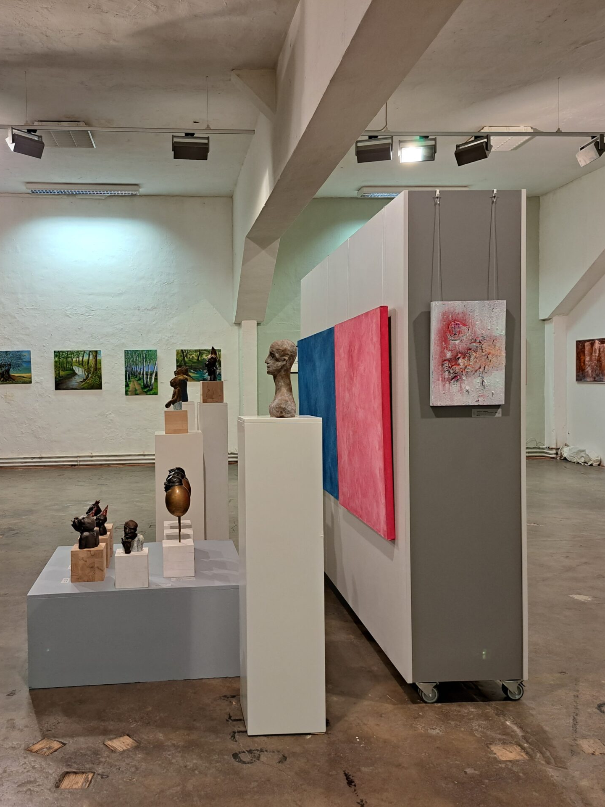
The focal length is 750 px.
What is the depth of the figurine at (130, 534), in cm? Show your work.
Edges: (130, 519), (139, 551)
Physical size ≈ 15.1 cm
Apparent size = √((139 − 130)² + (551 − 519)²) = 33 px
Distance = focal length × physical size / apparent size = 750 × 15.1 / 33 = 343.2 cm
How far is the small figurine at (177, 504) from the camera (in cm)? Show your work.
Edges: (178, 467), (178, 540)
Physical size ≈ 35.9 cm
Apparent size = 540 − 467 = 73 px
Distance = focal length × physical size / apparent size = 750 × 35.9 / 73 = 368.8 cm
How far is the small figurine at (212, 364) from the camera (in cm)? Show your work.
Edges: (212, 348), (213, 381)
Physical size ≈ 23.9 cm
Apparent size = √((213 − 212)² + (381 − 348)²) = 33 px
Distance = focal length × physical size / apparent size = 750 × 23.9 / 33 = 543.2 cm
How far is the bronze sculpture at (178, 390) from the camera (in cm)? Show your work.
Edges: (180, 366), (170, 407)
Physical size ≈ 28.3 cm
Apparent size = √((180 − 170)² + (407 − 366)²) = 42 px
Distance = focal length × physical size / apparent size = 750 × 28.3 / 42 = 505.4 cm
